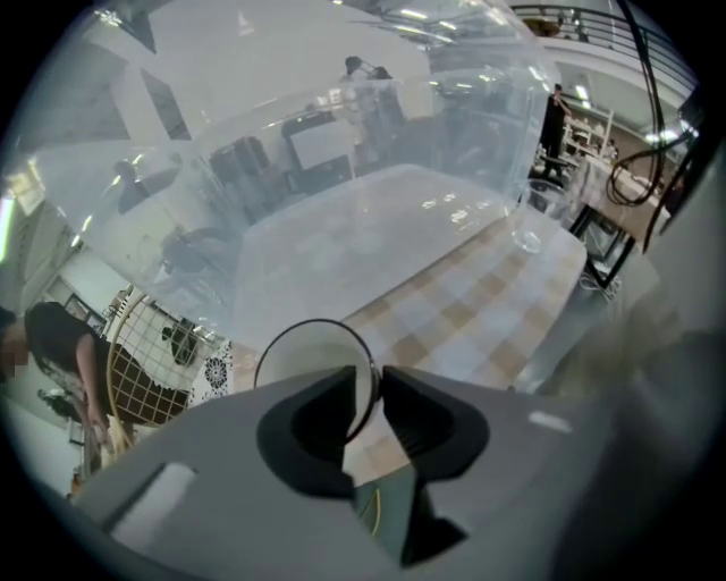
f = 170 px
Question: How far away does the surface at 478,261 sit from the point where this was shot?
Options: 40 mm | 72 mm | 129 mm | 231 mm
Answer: 231 mm

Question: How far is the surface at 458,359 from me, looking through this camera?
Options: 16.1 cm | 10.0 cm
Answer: 16.1 cm

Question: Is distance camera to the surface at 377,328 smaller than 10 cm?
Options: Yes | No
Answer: No

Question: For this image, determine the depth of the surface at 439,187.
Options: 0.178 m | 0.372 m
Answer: 0.372 m

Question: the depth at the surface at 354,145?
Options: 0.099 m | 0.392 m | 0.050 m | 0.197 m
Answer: 0.392 m

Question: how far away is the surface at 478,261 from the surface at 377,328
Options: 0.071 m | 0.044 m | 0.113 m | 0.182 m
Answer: 0.182 m

